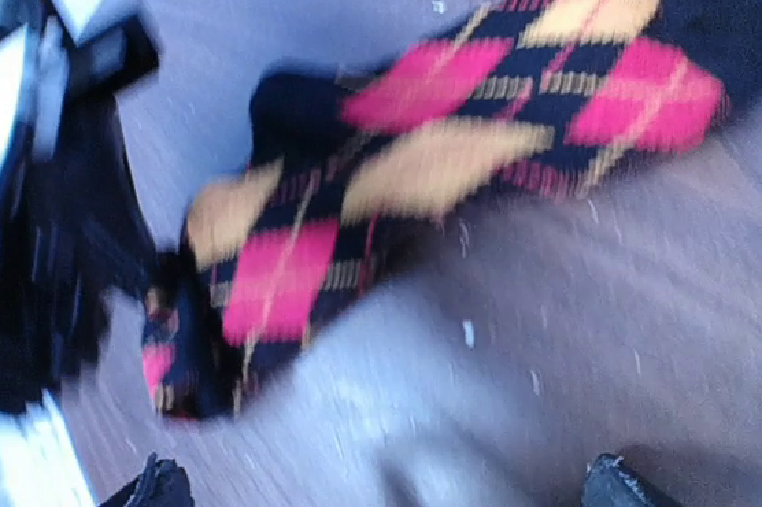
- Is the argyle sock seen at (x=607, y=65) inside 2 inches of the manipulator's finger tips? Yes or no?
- no
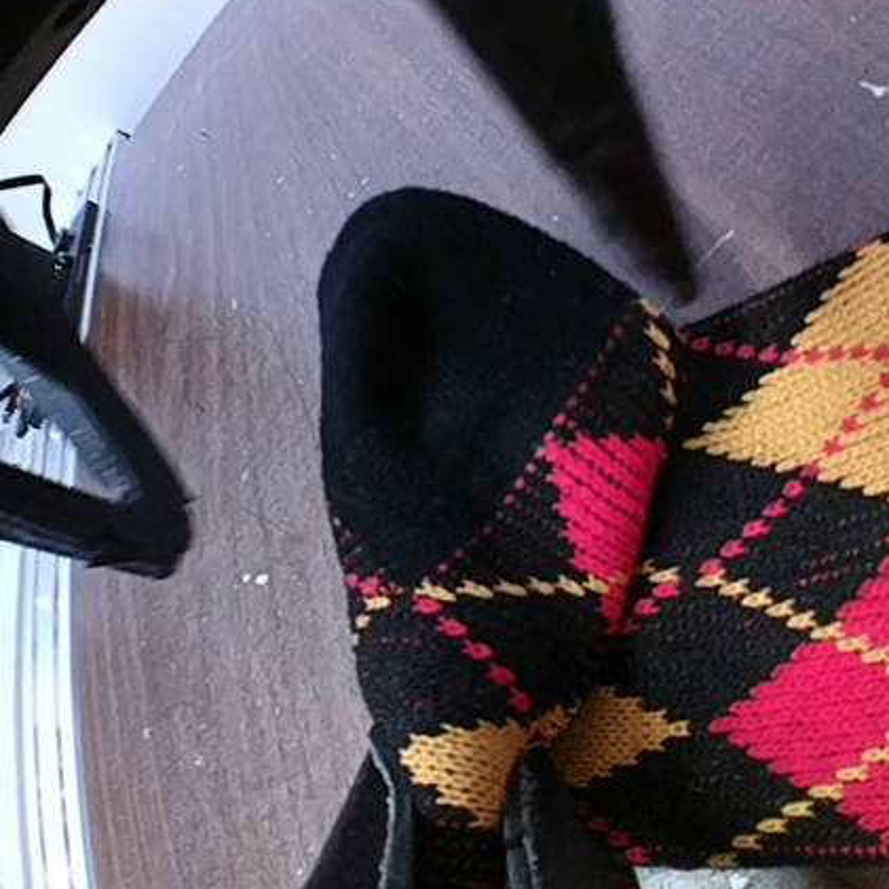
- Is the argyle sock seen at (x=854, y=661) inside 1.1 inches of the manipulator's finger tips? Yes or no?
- no
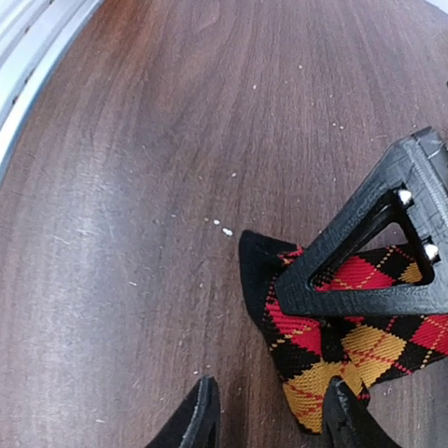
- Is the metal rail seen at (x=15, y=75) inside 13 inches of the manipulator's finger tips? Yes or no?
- yes
